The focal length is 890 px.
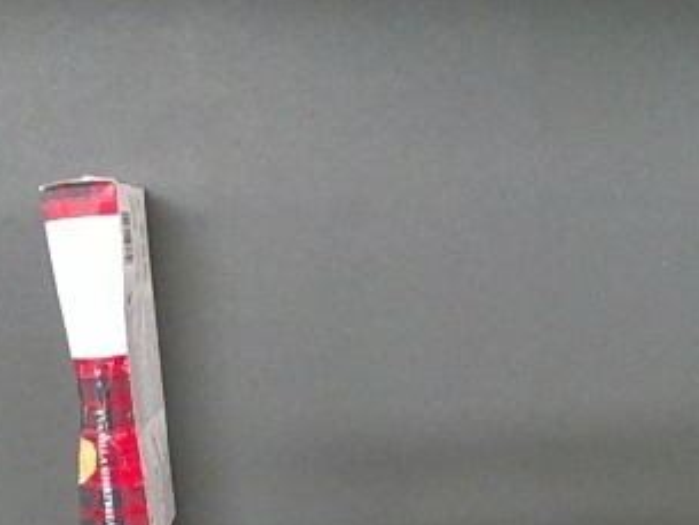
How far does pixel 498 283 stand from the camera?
21.04 inches

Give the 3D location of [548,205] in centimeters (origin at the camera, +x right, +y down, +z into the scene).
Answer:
(11.4, -3.1, 53.3)

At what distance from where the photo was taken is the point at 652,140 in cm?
53.5

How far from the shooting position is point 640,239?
0.538 m

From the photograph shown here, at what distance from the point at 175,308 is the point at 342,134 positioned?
14.0 cm

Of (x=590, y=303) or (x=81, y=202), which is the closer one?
(x=81, y=202)

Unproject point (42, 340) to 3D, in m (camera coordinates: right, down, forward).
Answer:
(-0.183, 0.046, 0.517)

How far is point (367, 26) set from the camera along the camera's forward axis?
20.48 inches

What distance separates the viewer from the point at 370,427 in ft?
1.755

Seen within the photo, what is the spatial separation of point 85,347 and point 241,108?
0.164m

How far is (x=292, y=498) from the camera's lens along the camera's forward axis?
533 millimetres

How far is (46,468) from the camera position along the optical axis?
52.1 centimetres

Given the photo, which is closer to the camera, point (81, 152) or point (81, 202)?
point (81, 202)

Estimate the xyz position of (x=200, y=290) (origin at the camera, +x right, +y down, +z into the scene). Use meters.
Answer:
(-0.088, 0.017, 0.521)

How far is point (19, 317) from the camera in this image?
1.687 feet

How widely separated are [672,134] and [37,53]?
1.194 feet

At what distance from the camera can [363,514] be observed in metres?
0.538

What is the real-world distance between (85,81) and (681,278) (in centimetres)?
36.4

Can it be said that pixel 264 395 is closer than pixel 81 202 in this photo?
No

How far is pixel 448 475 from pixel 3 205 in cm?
31.0

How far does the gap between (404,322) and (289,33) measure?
0.177 m
